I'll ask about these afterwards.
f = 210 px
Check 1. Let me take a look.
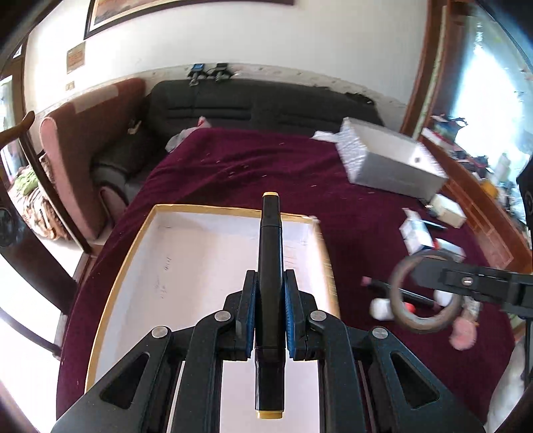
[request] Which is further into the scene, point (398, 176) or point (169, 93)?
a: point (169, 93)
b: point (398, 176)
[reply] a
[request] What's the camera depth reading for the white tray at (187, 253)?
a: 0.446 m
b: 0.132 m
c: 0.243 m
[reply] c
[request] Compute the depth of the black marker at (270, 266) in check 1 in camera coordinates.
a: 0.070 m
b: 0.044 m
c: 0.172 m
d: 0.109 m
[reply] d
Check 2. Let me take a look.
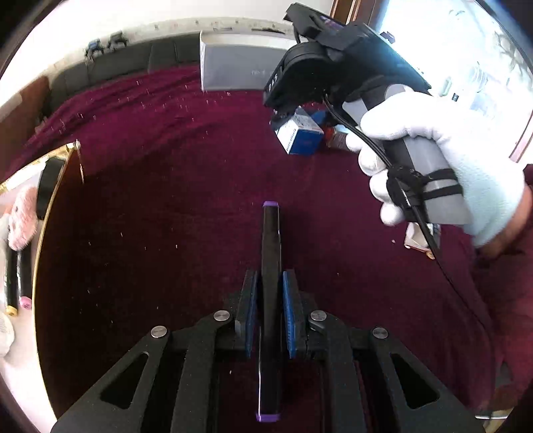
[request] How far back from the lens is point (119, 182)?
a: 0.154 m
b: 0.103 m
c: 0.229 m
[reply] a
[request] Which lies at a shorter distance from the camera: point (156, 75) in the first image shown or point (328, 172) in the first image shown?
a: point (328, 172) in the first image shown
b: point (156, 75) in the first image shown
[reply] a
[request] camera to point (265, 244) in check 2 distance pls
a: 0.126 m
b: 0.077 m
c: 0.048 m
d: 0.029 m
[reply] a
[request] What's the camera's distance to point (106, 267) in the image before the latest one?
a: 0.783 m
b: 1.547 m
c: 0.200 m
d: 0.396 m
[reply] c
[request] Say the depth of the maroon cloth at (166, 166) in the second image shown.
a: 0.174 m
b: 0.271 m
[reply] a
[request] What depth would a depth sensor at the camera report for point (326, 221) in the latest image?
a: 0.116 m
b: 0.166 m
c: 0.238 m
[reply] b
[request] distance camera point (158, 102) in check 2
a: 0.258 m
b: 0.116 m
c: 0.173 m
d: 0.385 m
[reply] a
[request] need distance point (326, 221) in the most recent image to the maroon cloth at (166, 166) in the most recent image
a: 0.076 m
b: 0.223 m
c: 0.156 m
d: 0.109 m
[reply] c
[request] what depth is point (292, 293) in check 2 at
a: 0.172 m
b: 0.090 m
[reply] b
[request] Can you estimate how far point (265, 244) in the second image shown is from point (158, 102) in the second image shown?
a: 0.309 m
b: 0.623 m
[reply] a
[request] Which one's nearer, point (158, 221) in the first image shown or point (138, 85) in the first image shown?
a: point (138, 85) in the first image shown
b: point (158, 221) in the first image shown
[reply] b
